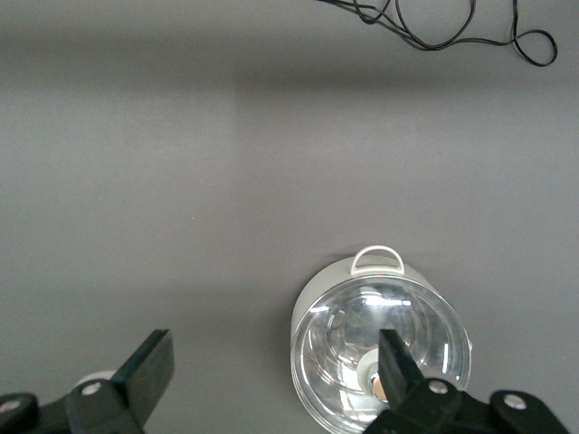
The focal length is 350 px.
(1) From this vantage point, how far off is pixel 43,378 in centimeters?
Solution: 62.8
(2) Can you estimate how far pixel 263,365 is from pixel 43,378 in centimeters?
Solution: 40.1
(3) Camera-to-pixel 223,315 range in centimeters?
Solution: 60.6
